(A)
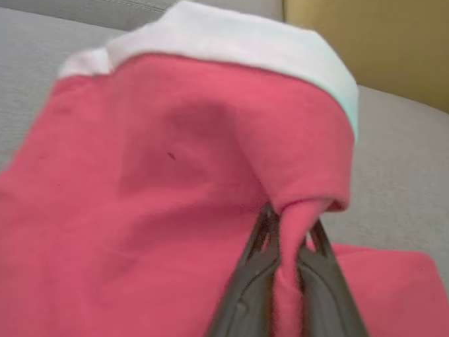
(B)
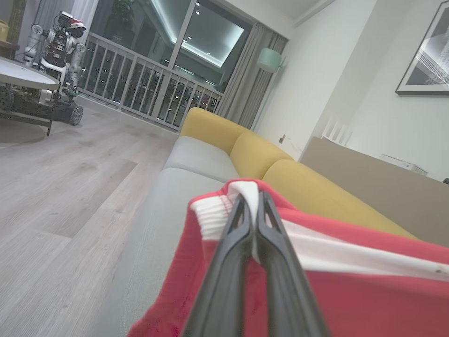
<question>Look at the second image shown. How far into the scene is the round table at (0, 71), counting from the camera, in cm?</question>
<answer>Around 144.9 cm.</answer>
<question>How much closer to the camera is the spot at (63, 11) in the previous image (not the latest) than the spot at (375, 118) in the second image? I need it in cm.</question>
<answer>100.1 cm.</answer>
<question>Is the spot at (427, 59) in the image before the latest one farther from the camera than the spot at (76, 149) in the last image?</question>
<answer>No.</answer>
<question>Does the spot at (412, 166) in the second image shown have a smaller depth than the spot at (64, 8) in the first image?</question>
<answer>No.</answer>
